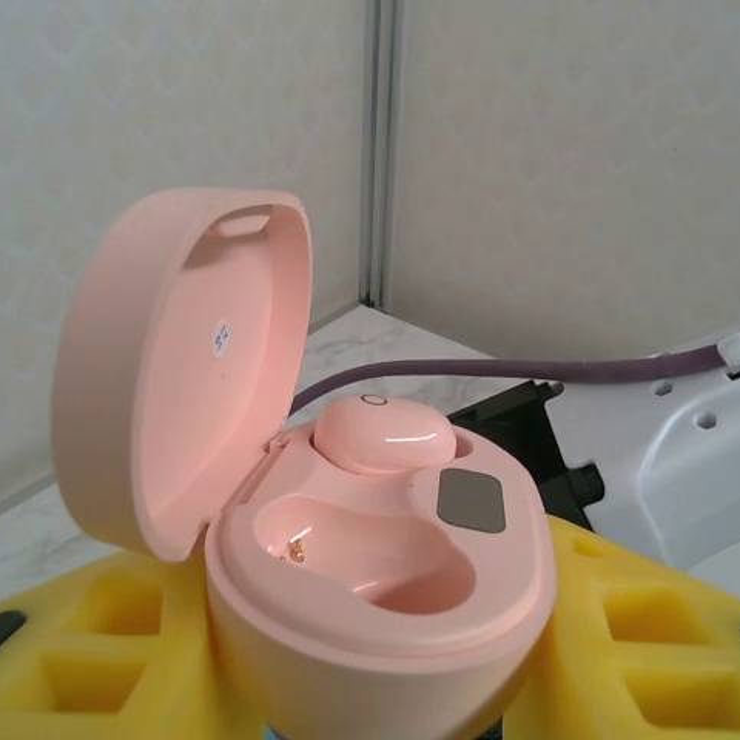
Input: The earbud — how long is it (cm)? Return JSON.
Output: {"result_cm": 2.2}
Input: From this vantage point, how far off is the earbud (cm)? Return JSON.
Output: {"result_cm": 9.1}
